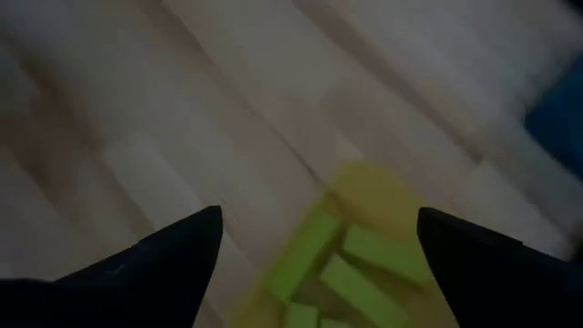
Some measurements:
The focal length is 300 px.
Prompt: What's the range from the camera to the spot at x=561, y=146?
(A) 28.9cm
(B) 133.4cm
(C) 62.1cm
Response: A

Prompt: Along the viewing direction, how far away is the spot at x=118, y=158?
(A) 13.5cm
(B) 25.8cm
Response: B

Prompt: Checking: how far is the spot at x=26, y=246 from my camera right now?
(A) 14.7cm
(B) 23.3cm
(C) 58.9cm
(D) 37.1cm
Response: B

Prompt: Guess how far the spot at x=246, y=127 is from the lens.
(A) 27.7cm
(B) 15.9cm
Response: A

